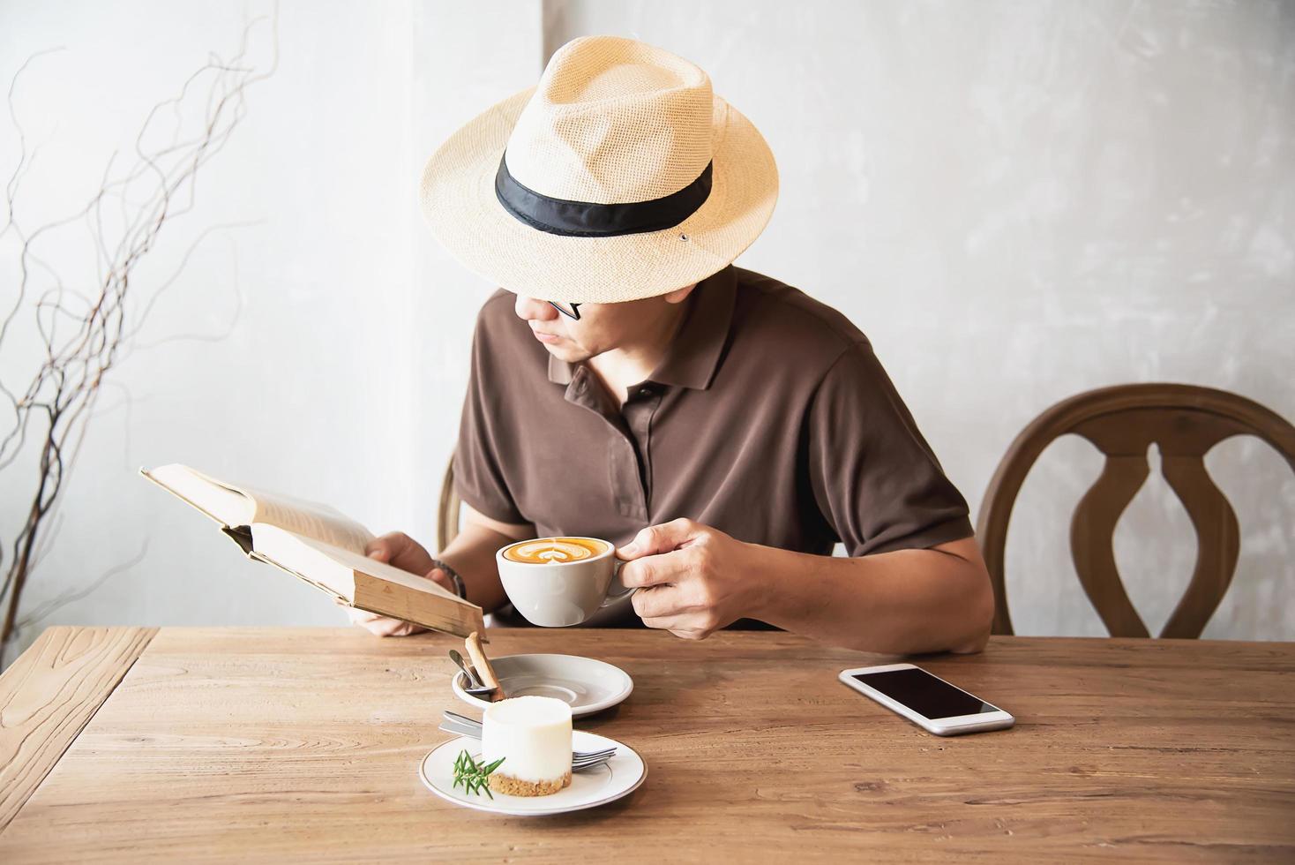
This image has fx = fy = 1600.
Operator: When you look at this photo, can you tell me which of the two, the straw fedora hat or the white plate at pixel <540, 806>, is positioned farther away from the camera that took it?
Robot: the straw fedora hat
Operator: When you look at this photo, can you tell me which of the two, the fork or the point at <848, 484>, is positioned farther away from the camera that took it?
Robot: the point at <848, 484>
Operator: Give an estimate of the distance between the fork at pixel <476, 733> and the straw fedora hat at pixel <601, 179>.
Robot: about 0.45 metres
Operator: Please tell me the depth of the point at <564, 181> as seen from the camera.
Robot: about 1.28 metres
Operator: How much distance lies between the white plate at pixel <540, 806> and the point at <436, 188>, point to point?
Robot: about 0.63 metres
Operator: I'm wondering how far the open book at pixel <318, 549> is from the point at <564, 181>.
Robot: about 0.36 metres
